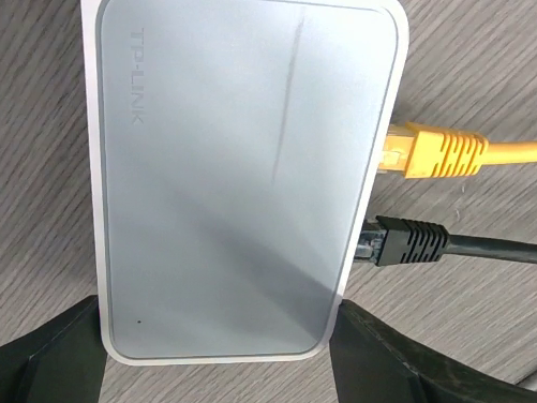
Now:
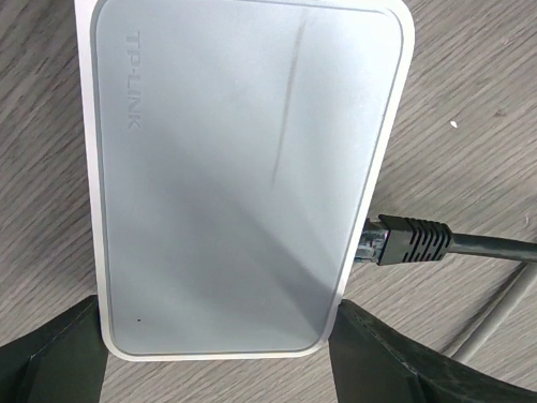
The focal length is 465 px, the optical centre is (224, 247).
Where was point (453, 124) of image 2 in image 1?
hidden
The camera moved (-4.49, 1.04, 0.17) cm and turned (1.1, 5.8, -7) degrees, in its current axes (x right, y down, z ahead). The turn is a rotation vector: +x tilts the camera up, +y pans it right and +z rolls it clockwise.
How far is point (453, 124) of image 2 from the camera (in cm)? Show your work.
Same point in image 1: hidden, so can't triangulate
Estimated depth ≈ 14.1 cm
